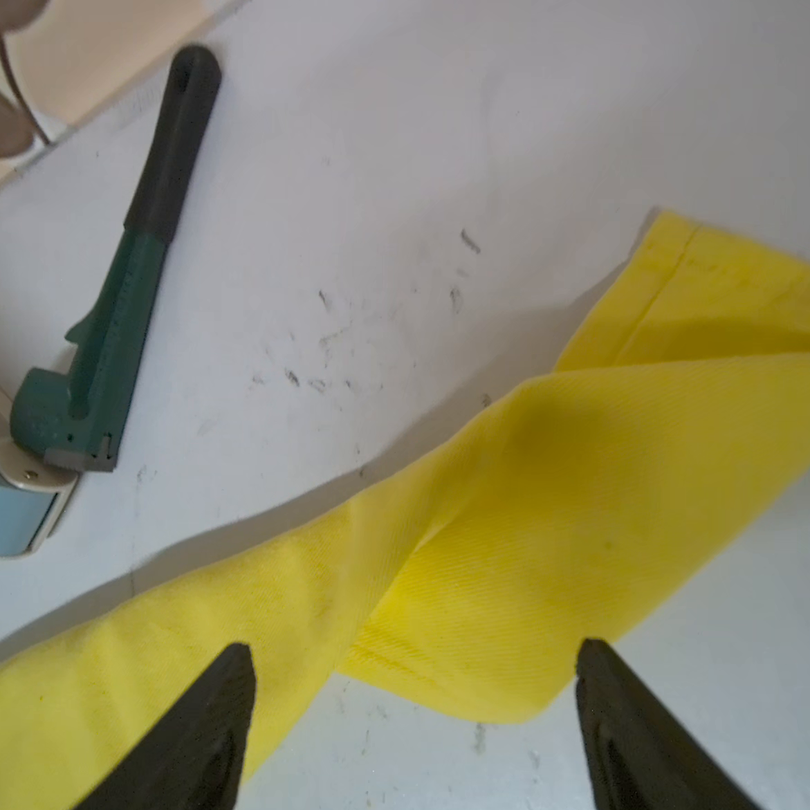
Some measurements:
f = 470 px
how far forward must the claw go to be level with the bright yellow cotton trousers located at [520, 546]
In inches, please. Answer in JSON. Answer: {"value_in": 2.6}
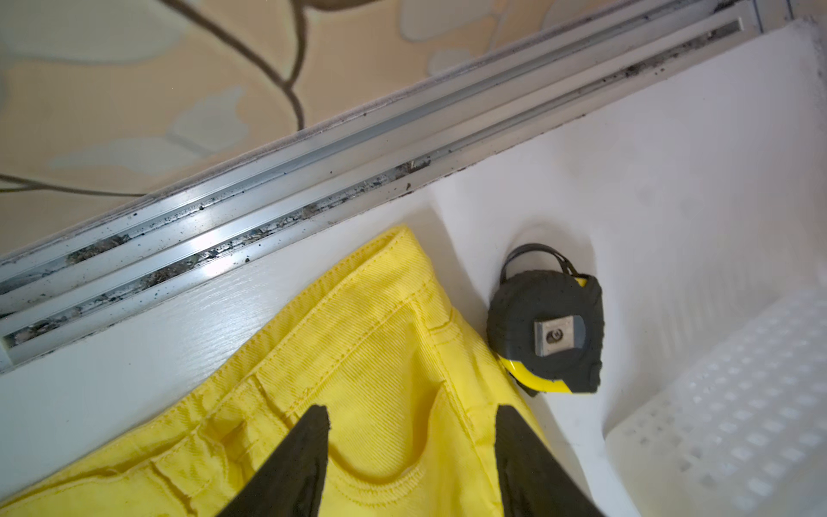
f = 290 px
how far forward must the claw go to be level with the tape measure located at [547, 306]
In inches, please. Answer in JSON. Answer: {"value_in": 3.0}
